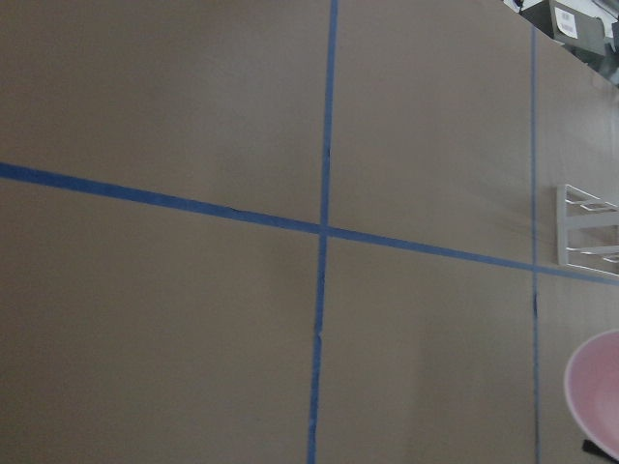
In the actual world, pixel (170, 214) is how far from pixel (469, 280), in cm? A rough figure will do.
32 centimeters or so.
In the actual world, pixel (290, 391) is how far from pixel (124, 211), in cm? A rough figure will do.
22 centimeters or so.
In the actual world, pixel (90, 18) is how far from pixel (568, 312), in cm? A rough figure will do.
60 centimeters or so.
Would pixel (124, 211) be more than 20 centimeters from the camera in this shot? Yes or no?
yes
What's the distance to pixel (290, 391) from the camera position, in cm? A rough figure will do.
Roughly 41 centimeters from the viewpoint.
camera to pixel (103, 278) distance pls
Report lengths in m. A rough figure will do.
0.39 meters from the camera.
